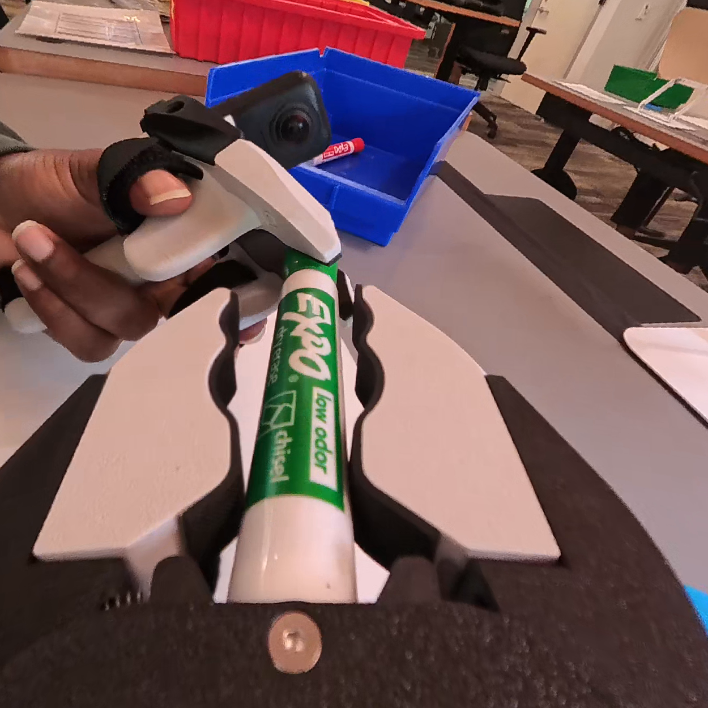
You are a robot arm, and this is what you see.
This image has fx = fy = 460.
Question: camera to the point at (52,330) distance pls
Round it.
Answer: 17 centimetres.

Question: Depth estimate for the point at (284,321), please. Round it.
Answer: 11 centimetres.

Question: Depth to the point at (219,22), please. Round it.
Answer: 64 centimetres.

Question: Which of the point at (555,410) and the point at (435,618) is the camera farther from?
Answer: The point at (555,410).

